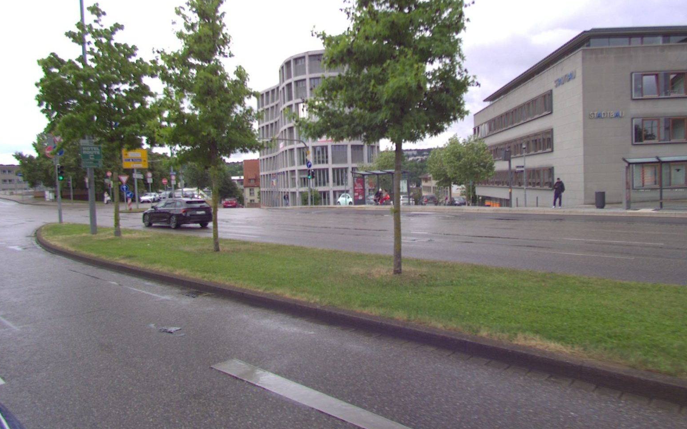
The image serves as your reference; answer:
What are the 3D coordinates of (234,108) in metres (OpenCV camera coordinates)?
(-2.76, -2.60, 11.20)

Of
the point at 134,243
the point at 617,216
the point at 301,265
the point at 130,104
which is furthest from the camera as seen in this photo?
the point at 617,216

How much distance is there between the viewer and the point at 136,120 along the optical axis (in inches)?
620

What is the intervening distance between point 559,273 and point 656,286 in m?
2.29

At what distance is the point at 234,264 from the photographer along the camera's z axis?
9.41m

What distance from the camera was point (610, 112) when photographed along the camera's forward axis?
105 ft

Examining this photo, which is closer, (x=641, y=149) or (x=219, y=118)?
(x=219, y=118)

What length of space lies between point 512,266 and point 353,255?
3.68 meters

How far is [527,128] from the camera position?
142 ft

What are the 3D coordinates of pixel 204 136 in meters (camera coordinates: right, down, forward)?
(-3.22, -1.76, 10.33)

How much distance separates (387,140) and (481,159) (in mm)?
29940

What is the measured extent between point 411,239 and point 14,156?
225ft

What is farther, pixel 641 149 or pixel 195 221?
pixel 641 149

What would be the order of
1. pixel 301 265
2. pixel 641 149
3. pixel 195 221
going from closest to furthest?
pixel 301 265 < pixel 195 221 < pixel 641 149

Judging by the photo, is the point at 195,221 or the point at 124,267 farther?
the point at 195,221

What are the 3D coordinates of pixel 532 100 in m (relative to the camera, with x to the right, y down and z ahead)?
(18.09, -10.62, 41.79)

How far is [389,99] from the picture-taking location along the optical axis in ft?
22.2

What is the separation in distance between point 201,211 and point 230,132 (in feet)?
31.8

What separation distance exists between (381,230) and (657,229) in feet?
35.8

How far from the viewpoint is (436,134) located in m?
8.48

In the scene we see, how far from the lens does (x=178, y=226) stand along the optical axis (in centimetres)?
2079

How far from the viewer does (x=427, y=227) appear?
21.2 m

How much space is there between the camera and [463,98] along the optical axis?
312 inches
